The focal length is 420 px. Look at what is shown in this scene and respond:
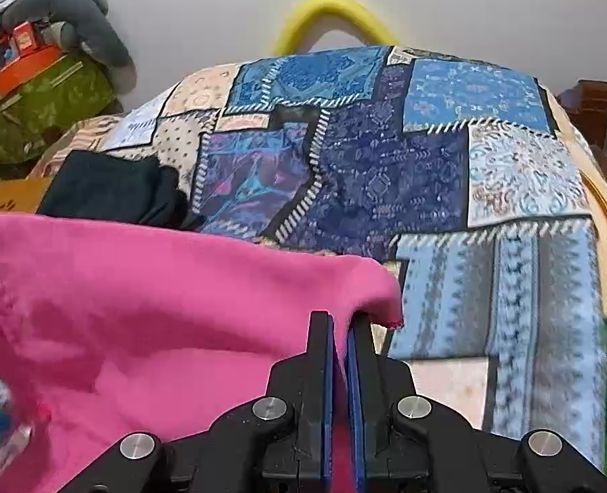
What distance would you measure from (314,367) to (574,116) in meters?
0.782

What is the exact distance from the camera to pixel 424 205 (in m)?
0.434

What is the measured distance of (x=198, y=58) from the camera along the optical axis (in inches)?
58.38

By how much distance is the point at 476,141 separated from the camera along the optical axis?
17.08 inches

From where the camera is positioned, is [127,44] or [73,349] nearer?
[73,349]

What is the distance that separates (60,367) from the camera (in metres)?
0.187

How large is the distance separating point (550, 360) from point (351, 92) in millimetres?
461

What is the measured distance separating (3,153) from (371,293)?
6.399ft

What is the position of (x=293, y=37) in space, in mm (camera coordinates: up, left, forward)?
(709, 42, 1303)

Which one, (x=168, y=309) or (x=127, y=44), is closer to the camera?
(x=168, y=309)

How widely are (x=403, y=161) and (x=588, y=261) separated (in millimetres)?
252

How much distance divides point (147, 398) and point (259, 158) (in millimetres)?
464

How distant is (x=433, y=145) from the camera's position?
469 millimetres

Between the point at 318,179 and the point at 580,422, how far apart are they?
40.2 centimetres

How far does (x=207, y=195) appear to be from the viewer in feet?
1.955

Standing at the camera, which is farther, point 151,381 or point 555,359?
point 555,359

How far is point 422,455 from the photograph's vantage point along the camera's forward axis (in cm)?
7.0

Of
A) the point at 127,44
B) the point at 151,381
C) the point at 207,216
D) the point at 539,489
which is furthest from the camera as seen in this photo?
the point at 127,44

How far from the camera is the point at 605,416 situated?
8.45 inches

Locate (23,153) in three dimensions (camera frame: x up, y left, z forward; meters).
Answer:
(0.365, 1.180, 1.440)

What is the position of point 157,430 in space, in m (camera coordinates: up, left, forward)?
(-0.083, 0.067, 0.168)

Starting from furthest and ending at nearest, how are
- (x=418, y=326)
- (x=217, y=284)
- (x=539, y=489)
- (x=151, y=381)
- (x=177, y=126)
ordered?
(x=177, y=126)
(x=418, y=326)
(x=151, y=381)
(x=217, y=284)
(x=539, y=489)

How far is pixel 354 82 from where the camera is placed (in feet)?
1.934
